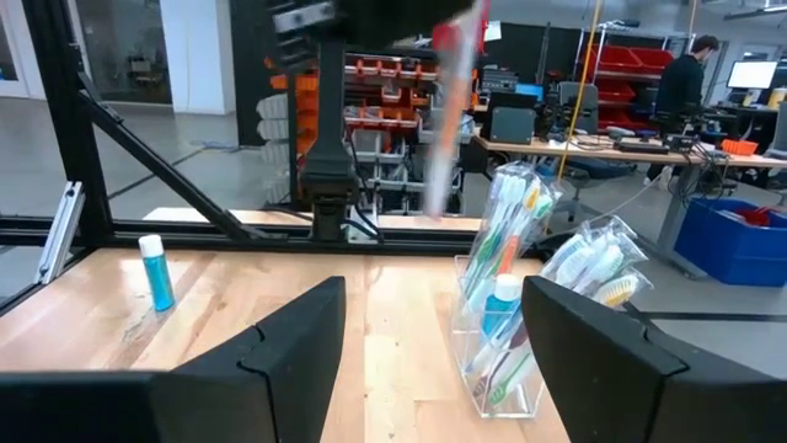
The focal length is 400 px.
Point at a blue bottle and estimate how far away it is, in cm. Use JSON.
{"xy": [151, 246], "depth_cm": 46.0}
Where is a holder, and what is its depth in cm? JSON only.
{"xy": [496, 363], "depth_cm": 35.9}
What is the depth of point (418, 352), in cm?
44.4
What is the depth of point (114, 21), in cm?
470.9
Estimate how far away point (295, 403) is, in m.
0.069
